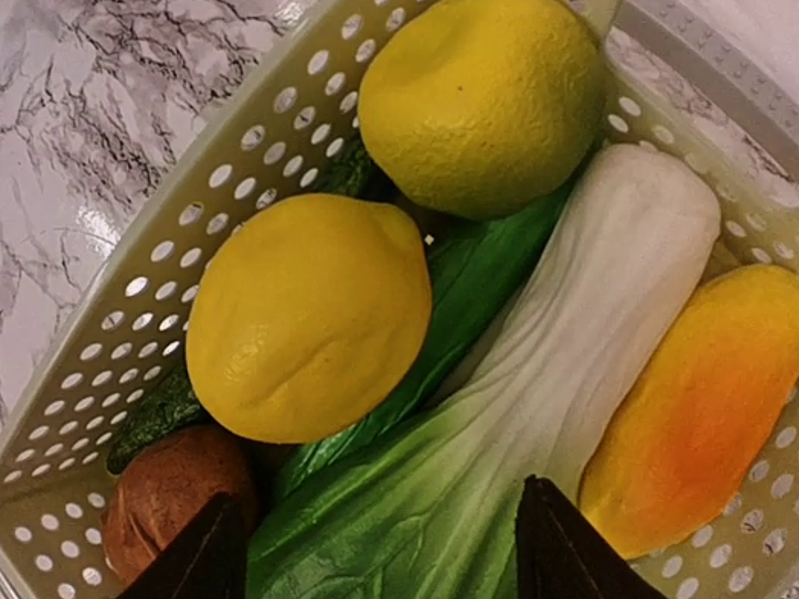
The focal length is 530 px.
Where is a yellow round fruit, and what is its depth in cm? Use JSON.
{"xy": [310, 319], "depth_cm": 13.1}
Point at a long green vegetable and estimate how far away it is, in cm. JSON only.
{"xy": [479, 265], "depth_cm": 17.0}
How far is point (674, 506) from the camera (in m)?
0.130
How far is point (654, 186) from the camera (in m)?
0.133
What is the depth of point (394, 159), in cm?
14.0
